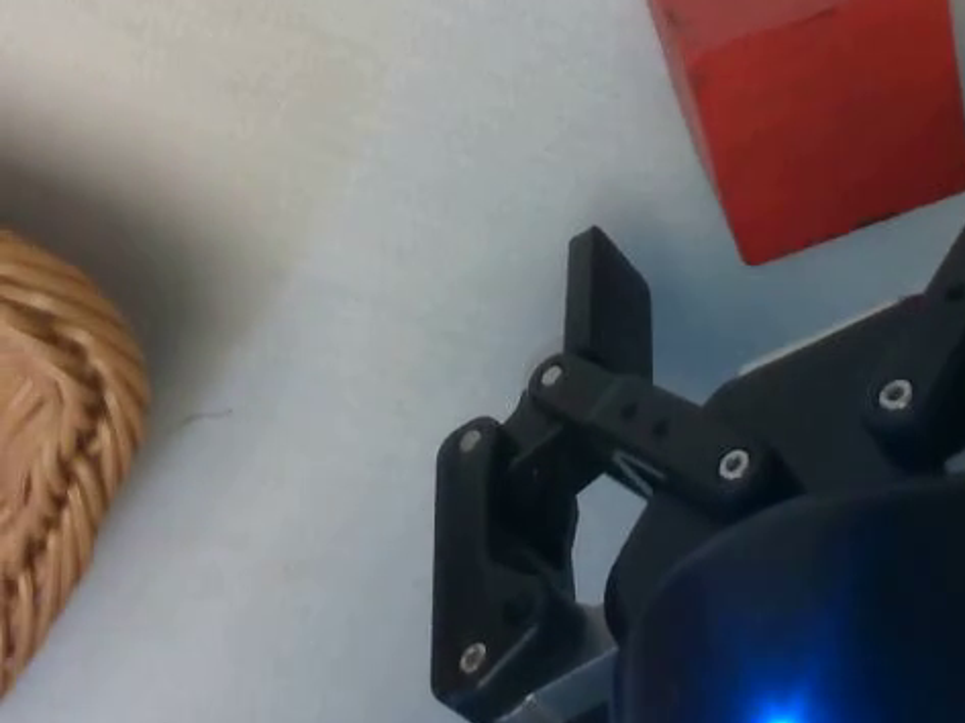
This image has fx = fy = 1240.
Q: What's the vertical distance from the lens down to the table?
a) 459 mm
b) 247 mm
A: b
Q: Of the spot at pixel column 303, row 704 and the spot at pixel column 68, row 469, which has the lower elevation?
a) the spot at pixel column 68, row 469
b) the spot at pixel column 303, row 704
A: b
